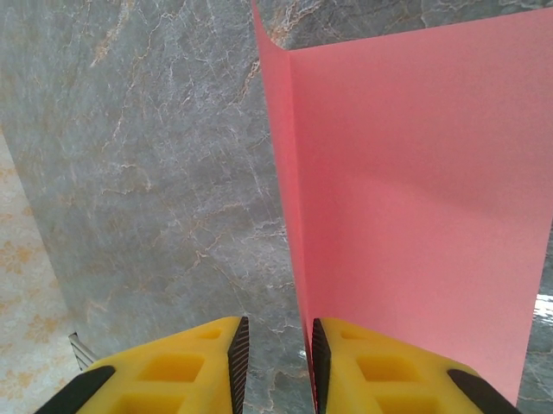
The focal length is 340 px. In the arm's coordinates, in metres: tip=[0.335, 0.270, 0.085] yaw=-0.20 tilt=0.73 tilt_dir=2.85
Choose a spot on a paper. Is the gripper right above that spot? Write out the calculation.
Paper: at (413, 135)
Where the gripper would land: (387, 243)
Offset right in the image ≈ 0.004 m
Offset up in the image ≈ 0.046 m
Image right, in the arm's axes = (cos(yaw), sin(yaw)) = (cos(-0.20), sin(-0.20)) = (0.980, -0.199)
Image up, in the arm's axes = (-sin(yaw), cos(yaw)) = (0.199, 0.980)
Move = offset right × image right + offset up × image up = 0.004 × (0.980, -0.199) + 0.046 × (0.199, 0.980) = (0.013, 0.044) m
Goal = tip + move = (0.335, 0.270) + (0.013, 0.044) = (0.348, 0.314) m
Length of the move = √(0.013² + 0.044²) = 0.046 m
Lined up (within 0.02 m)? 0.046 ≥ 0.02, so no
